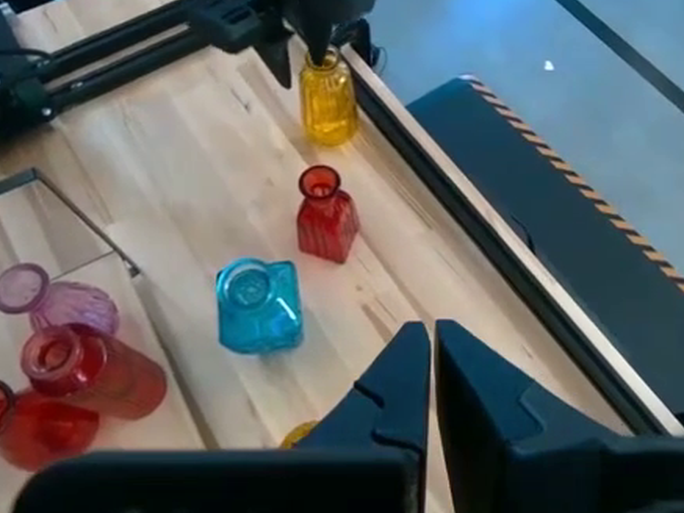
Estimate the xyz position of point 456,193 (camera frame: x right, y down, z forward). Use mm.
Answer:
(127, -70, 555)

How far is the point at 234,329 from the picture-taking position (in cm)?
41.0

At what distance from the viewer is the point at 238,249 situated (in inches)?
21.55

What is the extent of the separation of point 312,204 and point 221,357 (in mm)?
175

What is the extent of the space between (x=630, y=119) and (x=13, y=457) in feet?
5.993

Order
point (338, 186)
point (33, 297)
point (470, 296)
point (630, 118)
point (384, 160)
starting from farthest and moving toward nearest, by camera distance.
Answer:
point (630, 118)
point (384, 160)
point (470, 296)
point (338, 186)
point (33, 297)

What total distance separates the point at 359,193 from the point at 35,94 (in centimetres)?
38.6

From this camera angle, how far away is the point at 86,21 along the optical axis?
2.260ft

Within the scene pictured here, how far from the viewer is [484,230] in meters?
0.535

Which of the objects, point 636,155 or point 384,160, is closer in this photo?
point 384,160

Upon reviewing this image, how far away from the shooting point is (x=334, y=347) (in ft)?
1.640

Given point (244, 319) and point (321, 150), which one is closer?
point (244, 319)

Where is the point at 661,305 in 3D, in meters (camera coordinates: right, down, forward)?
(0.888, 0.138, 1.340)

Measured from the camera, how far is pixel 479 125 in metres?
1.611

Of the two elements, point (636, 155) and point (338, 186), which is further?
point (636, 155)

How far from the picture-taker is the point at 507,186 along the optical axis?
1.515 m

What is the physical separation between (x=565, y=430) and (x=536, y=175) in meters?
1.602

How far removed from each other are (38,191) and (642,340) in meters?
1.379

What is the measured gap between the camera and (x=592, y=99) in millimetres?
1659

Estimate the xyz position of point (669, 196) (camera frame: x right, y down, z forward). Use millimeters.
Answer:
(1021, -188, 1499)

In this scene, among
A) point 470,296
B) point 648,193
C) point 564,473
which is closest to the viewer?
point 564,473

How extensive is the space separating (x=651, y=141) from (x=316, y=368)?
5.194 ft

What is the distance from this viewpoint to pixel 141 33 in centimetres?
66.1
